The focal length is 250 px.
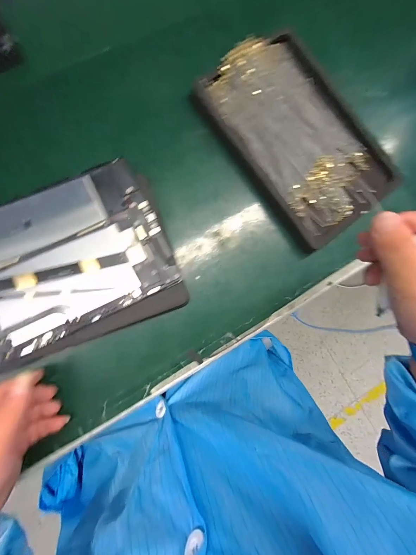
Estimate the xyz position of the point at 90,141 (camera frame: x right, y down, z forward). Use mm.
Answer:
(-144, -167, 310)

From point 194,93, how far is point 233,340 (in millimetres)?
299

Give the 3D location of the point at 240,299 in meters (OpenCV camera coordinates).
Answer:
(0.040, 0.026, 0.307)

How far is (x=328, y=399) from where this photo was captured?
1085 millimetres

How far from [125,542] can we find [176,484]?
0.171 ft

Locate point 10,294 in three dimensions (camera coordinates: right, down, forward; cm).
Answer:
(-19.9, 1.8, 25.5)

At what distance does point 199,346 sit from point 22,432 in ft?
0.636

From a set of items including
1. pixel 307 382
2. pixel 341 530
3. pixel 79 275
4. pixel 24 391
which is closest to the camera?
pixel 341 530

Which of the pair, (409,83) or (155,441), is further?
(409,83)

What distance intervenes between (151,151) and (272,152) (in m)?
0.144

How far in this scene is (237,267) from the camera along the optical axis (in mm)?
310

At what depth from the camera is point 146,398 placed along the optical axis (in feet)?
0.932

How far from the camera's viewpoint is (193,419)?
29.1 cm

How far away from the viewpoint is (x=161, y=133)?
30.4 cm

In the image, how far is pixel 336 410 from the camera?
1.071 m

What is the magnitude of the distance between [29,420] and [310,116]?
46.4 cm

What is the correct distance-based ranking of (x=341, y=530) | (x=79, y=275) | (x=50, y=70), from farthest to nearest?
1. (x=50, y=70)
2. (x=79, y=275)
3. (x=341, y=530)

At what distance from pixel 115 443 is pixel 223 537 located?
0.208m

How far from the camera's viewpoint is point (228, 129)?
306 millimetres

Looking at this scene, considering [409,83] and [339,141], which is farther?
[409,83]

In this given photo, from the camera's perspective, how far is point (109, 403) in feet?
0.922

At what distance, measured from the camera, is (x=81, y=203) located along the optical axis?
0.268 m

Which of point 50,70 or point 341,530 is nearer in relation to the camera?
point 341,530
